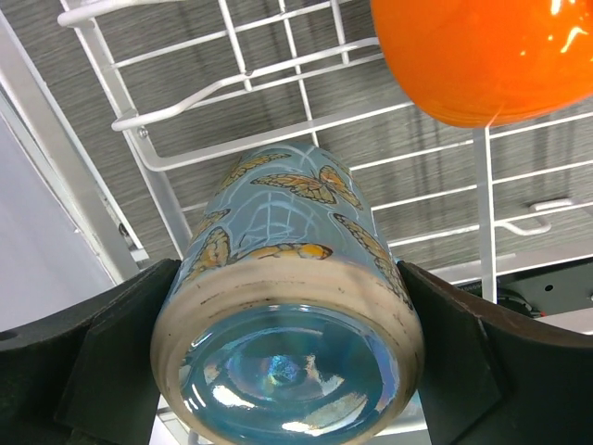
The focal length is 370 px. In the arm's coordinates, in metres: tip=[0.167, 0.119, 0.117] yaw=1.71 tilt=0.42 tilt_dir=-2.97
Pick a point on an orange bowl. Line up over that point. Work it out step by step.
Orange bowl: at (476, 62)
Going straight down, the gripper lands at: (289, 268)
Offset right in the image ~ 0.059 m
Offset up in the image ~ 0.079 m
Image right, in the arm's axes = (cos(yaw), sin(yaw)) = (cos(1.71), sin(1.71)) = (-0.139, 0.990)
Image up, in the arm's axes = (-sin(yaw), cos(yaw)) = (-0.990, -0.139)
Move = offset right * image right + offset up * image up = 0.059 * (-0.139, 0.990) + 0.079 * (-0.990, -0.139) = (-0.086, 0.047) m
Target = tip + move = (0.167, 0.119) + (-0.086, 0.047) = (0.081, 0.166) m
Distance to move = sqrt((-0.086)**2 + 0.047**2) = 0.098 m
Lined up before the move (within 0.02 m)? 0.098 >= 0.02, so no
